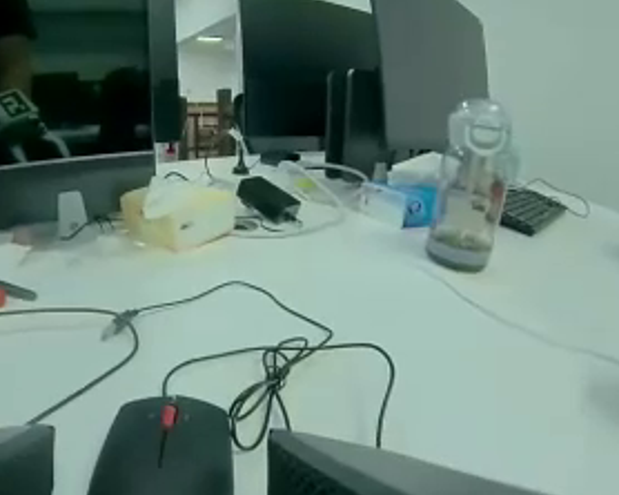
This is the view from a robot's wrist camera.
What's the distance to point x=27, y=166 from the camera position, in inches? 9.5 in from the camera.
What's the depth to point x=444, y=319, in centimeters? Close to 31.5 cm.
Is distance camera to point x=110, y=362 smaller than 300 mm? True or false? true
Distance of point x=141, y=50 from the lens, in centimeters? 28.4 cm.
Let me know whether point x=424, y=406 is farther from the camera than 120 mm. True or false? true
